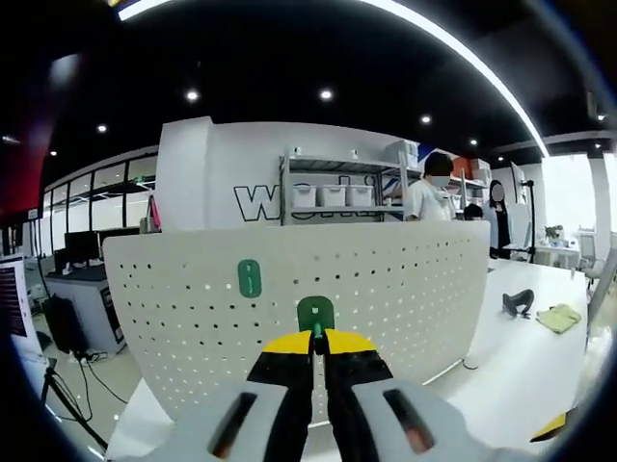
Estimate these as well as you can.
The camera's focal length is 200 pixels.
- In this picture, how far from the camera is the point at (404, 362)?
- ~29.2 cm.
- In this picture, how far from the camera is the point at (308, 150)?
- ~264.8 cm.
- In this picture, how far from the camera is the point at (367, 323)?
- ~26.2 cm.
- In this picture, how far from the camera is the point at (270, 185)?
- ~254.9 cm.
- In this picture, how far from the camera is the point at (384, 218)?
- ~298.2 cm.
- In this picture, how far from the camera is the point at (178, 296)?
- ~19.6 cm.
